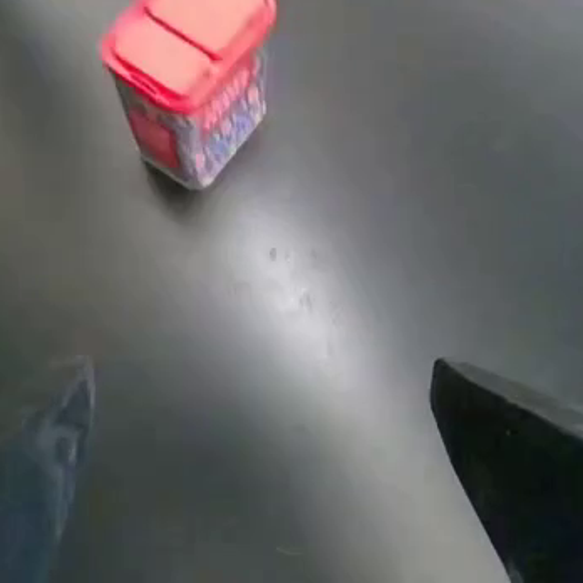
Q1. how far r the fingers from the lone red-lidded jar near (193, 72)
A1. roughly 0.146 meters

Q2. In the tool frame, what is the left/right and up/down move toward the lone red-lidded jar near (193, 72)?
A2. 0.020 meters to the left, 0.058 meters up

